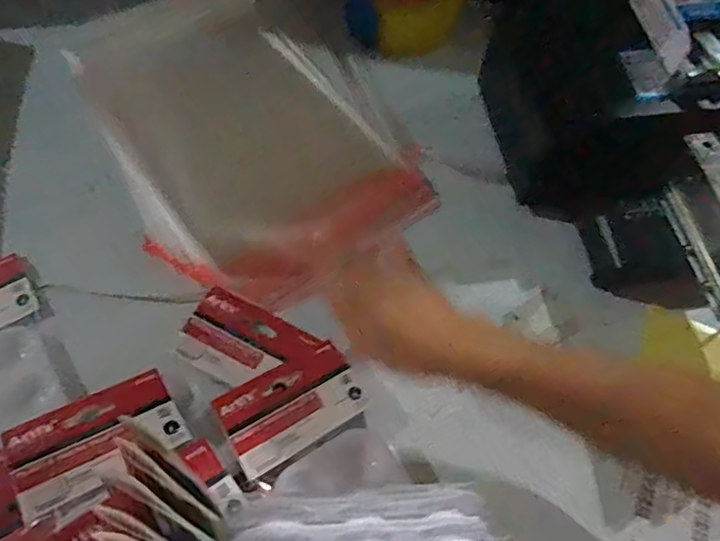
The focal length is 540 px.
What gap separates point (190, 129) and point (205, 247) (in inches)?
5.58

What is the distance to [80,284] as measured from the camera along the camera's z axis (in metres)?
0.451

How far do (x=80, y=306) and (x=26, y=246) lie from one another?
0.273 feet

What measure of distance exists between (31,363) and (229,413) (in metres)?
0.164

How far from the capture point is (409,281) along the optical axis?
371 millimetres

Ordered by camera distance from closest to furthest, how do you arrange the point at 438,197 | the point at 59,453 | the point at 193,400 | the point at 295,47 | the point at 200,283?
1. the point at 59,453
2. the point at 193,400
3. the point at 200,283
4. the point at 438,197
5. the point at 295,47

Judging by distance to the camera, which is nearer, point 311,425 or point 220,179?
point 311,425

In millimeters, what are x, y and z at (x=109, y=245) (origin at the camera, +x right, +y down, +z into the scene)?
(-215, -22, 468)

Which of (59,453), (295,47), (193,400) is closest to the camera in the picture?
(59,453)

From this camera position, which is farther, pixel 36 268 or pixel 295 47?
pixel 295 47

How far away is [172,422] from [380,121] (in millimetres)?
336

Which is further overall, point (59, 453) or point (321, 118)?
point (321, 118)

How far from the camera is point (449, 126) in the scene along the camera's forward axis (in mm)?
524

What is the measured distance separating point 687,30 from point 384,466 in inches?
15.41

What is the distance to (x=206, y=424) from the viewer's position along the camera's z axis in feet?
1.241

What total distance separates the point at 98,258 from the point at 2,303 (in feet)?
0.256

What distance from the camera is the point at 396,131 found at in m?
0.530

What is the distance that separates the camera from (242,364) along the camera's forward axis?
16.41 inches

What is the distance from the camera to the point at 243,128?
1.756 ft

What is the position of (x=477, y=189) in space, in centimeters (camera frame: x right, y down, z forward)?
(11.0, -7.6, 50.0)

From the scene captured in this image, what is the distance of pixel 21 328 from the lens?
431 mm

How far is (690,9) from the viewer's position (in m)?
0.400

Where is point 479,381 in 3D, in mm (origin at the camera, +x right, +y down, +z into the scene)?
(74, 69, 335)
